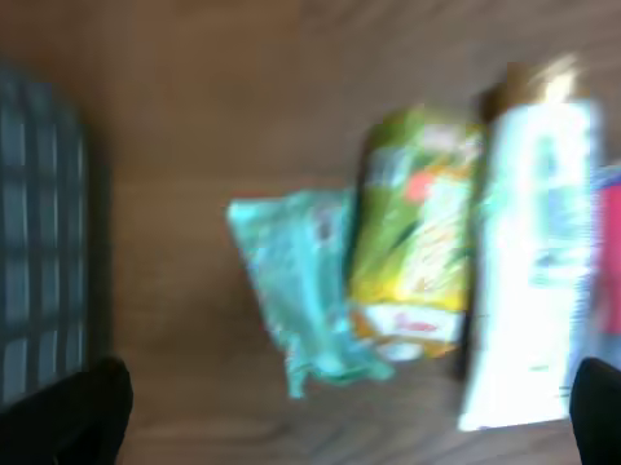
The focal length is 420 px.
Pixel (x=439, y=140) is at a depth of 22 cm.
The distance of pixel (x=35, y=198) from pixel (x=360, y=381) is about 21 cm.
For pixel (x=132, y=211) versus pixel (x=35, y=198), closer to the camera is pixel (x=35, y=198).
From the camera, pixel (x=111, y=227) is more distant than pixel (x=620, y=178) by 10 cm.
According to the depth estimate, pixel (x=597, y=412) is 7 cm from the camera.
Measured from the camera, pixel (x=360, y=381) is 27 cm away.
